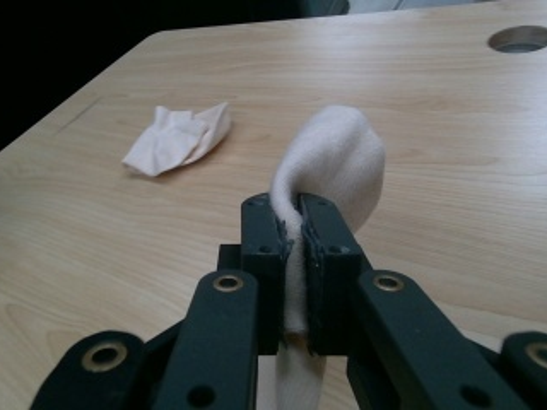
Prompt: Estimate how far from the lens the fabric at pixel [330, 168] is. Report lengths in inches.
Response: 4.8

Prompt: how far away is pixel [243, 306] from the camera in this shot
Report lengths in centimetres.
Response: 6.4

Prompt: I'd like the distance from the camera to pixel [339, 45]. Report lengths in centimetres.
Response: 42.0

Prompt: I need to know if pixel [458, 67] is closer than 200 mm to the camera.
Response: No

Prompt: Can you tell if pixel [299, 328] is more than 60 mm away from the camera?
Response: Yes

